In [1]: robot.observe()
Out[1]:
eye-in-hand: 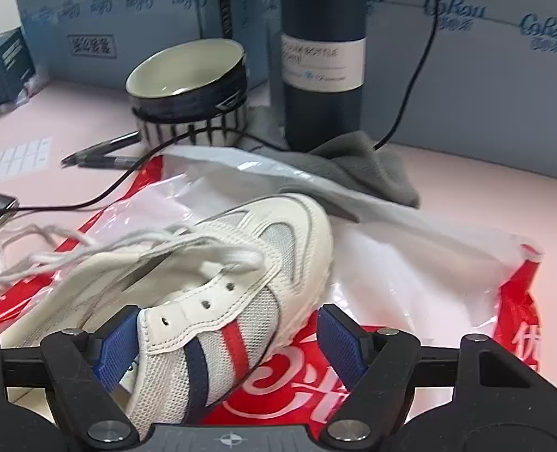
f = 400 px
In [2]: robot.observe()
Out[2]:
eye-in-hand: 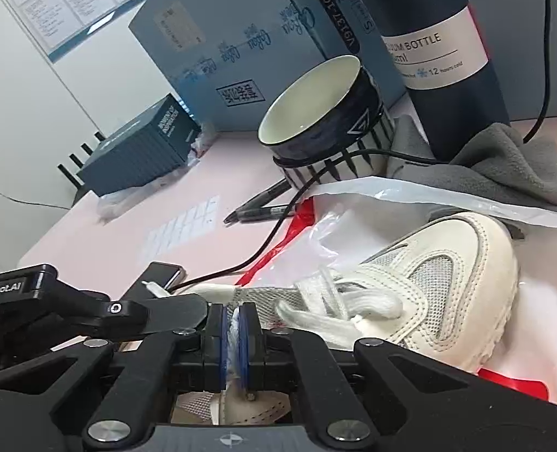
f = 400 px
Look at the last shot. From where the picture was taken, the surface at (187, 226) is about 48.9 cm away.
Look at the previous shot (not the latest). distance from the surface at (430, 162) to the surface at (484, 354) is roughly 31.7 cm
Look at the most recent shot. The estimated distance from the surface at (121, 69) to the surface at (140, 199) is 160.2 cm.
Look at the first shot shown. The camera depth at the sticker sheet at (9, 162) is 39.1 cm.
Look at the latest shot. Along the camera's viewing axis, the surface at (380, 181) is 26.2 cm out.
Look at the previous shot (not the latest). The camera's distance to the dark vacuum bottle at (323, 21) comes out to 26.0 cm.
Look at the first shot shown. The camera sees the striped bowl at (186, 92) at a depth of 31.1 cm.
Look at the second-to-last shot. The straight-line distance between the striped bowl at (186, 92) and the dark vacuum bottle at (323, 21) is 12.4 cm.
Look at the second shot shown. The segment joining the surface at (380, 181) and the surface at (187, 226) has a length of 29.0 cm.
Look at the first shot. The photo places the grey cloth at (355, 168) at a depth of 27.6 cm.
